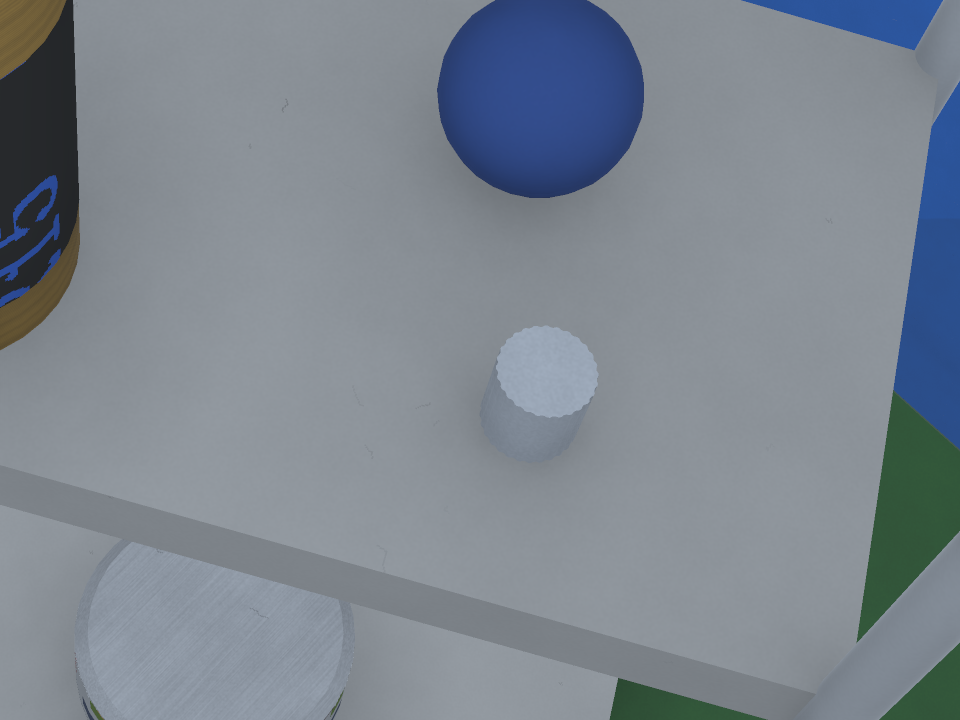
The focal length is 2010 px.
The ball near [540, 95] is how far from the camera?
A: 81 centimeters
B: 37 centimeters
B
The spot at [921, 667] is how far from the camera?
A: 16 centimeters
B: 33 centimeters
B
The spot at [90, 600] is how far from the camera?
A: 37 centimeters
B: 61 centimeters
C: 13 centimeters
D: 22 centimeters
B
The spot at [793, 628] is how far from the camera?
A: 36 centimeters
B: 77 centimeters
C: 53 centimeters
A
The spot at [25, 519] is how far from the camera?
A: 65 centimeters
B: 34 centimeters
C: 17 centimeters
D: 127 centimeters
A
